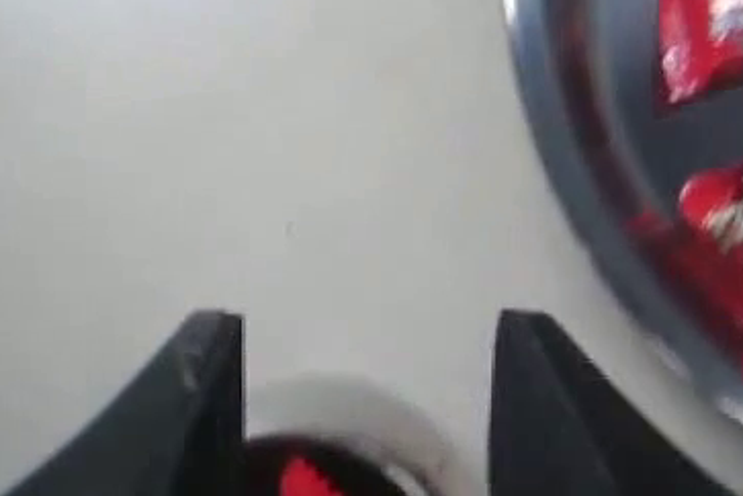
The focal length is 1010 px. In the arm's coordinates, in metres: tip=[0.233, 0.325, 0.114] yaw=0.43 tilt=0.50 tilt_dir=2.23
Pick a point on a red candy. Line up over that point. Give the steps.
Red candy: at (737, 31)
Spot straight below the gripper: (427, 313)
Error right in the image ≈ 0.072 m
Error up in the image ≈ 0.068 m
Image right, in the arm's axes = (cos(yaw), sin(yaw)) = (cos(0.43), sin(0.43)) = (0.909, 0.417)
Image up, in the arm's axes = (-sin(yaw), cos(yaw)) = (-0.417, 0.909)
Move = error right · image right + error up · image up = 0.072 · (0.909, 0.417) + 0.068 · (-0.417, 0.909) = (0.037, 0.092) m
Goal = tip + move = (0.233, 0.325) + (0.037, 0.092) = (0.270, 0.417) m
Distance to move = √(0.037² + 0.092²) = 0.099 m
Already lined up (within 0.02 m)? 0.099 ≥ 0.02, so no
